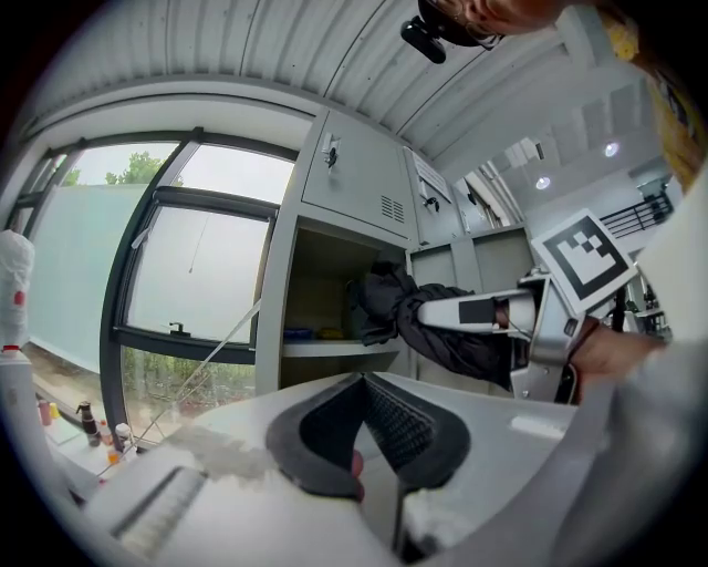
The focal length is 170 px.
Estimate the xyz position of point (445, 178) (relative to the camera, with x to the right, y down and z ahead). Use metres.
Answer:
(0.397, -0.478, 0.623)

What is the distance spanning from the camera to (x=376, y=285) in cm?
22.9

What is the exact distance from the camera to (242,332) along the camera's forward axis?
0.728 metres

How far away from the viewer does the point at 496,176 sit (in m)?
3.306

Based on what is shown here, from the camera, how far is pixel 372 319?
23.1 centimetres

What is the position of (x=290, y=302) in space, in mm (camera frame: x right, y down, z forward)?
(-248, 66, 600)

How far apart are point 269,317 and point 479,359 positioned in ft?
0.790

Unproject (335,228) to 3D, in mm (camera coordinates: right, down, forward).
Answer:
(-38, -104, 295)

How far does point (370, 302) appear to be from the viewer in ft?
0.748

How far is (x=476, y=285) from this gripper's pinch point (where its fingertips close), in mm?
260

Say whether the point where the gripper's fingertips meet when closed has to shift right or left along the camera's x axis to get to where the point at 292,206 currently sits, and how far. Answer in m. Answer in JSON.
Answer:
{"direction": "left", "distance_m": 0.115}

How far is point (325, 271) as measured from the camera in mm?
580

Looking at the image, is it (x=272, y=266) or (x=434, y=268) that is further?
(x=434, y=268)

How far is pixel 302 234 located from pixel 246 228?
797 mm

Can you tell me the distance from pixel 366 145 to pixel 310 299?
1.837 feet

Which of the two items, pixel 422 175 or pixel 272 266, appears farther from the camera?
pixel 422 175

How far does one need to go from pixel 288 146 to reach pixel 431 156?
137.0cm

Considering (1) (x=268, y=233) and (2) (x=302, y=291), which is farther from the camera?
(1) (x=268, y=233)

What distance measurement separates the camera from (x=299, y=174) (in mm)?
275

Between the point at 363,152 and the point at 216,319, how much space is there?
0.947 m

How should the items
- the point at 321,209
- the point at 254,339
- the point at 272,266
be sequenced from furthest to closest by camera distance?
the point at 254,339 → the point at 321,209 → the point at 272,266

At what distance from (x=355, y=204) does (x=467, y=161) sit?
1.552 metres

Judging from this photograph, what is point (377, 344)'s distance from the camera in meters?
0.338

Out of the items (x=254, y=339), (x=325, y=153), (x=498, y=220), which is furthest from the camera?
(x=498, y=220)

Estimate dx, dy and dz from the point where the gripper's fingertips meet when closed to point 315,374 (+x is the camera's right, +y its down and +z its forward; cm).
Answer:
(-16.4, 29.0, 47.6)

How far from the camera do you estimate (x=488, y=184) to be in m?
3.542

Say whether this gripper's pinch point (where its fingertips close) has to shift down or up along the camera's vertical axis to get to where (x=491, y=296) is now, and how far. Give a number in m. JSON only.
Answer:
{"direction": "up", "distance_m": 0.044}
